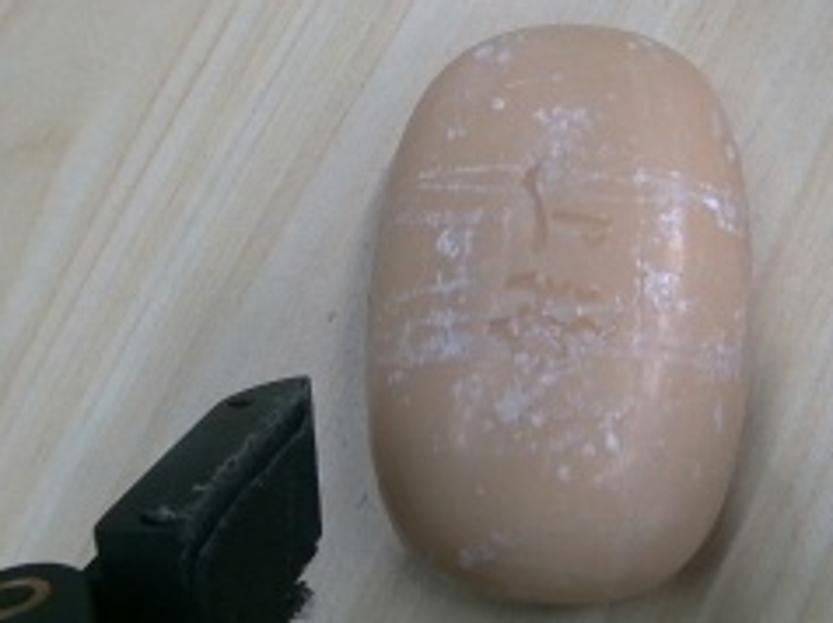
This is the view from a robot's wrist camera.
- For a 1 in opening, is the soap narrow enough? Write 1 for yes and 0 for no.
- 0
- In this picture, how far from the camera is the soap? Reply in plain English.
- In camera coordinates, the soap has a depth of 4.1 in.
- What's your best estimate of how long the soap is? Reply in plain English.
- Based on the photo, the length of the soap is estimated at 3.5 in.
